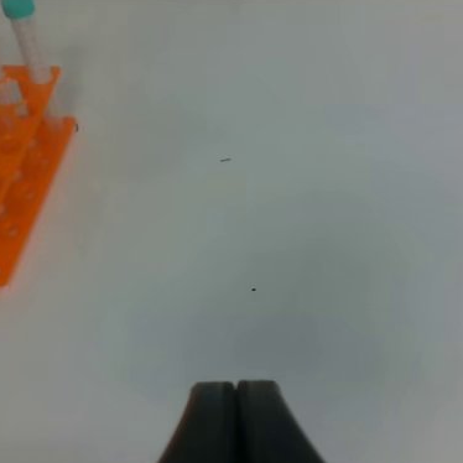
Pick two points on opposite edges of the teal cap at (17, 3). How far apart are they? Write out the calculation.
Physical size ≈ 2.0 cm
Endpoints: (2, 8), (32, 0)
Size in the image = √((32 - 2)² + (8 - 0)²) = 31 px
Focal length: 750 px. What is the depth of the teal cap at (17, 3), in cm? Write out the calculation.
Depth = focal length · physical size / size in the image = 750 · 2.0 / 31 = 48.4 cm
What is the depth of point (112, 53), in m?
0.660
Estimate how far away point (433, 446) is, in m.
0.401
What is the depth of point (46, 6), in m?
0.719
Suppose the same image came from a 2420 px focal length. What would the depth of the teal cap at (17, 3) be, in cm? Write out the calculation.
Depth = focal length · physical size / size in the image = 2420 · 2.0 / 31 = 156.1 cm
